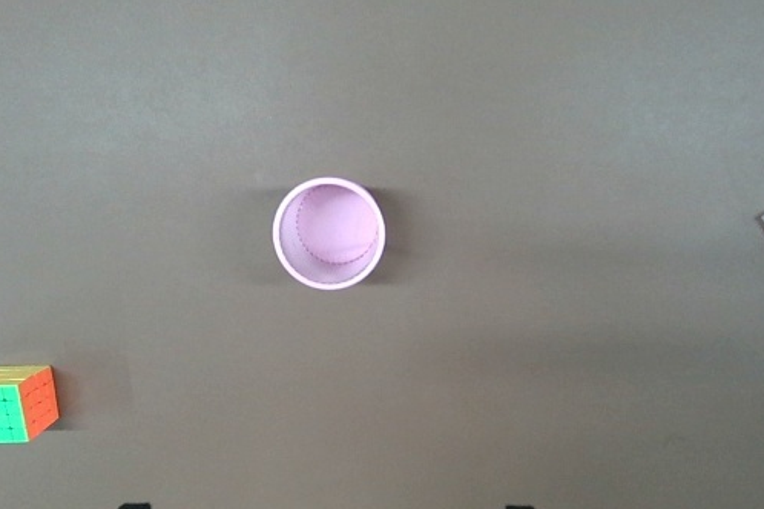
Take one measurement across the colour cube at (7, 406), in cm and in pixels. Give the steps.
Physical size ≈ 7.7 cm
Opposite edges: (6, 366), (9, 441)
Size in pixels = √((9 − 6)² + (441 − 366)²) = 75 px
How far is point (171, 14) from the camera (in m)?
0.524
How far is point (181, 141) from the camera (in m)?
0.553
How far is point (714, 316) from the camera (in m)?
0.583
